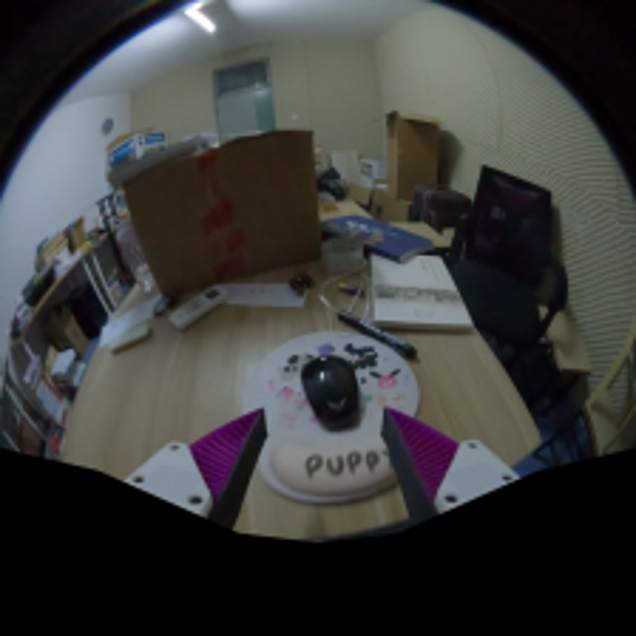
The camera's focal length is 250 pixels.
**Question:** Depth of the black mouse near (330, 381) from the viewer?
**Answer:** 27.8 cm, roughly.

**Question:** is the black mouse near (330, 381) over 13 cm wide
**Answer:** Nope

